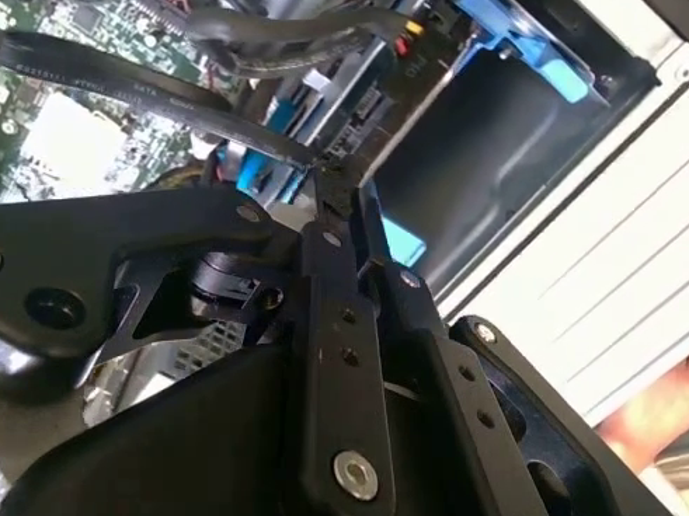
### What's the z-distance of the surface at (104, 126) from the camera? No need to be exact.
0.30 m

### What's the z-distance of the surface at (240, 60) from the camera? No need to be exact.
0.17 m

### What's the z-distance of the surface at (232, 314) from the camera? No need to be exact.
0.11 m

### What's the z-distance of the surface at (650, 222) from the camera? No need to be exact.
0.37 m

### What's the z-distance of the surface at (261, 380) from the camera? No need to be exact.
0.08 m

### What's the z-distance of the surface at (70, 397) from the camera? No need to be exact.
0.07 m

